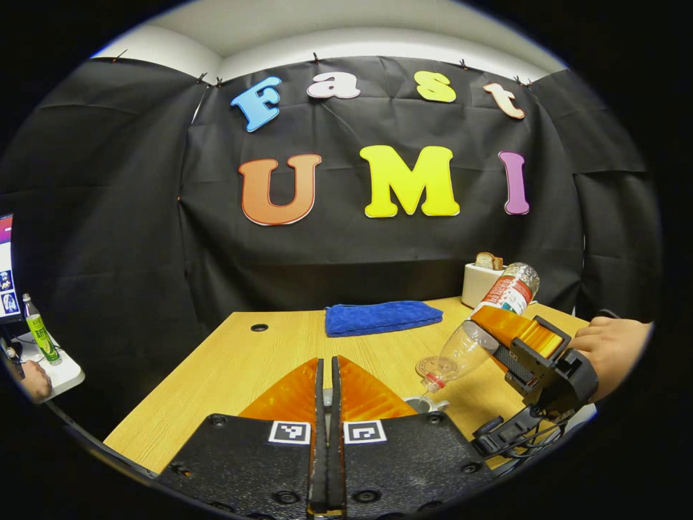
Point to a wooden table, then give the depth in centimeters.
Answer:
(x=232, y=361), 41.0 cm
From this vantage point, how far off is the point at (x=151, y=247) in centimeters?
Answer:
About 56.9 cm
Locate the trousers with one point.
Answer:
Not found
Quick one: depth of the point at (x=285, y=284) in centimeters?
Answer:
About 75.3 cm
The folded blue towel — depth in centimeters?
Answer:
About 60.2 cm
